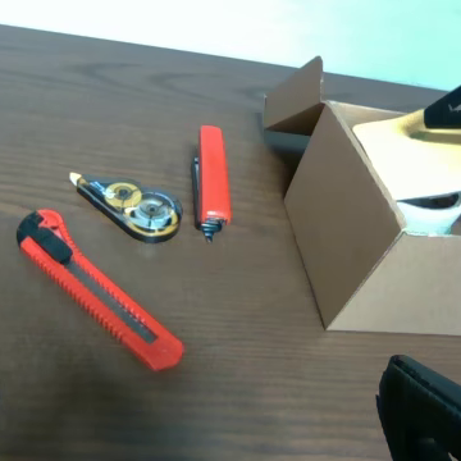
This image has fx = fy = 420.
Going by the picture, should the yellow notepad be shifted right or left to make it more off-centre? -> right
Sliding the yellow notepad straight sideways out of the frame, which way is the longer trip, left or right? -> left
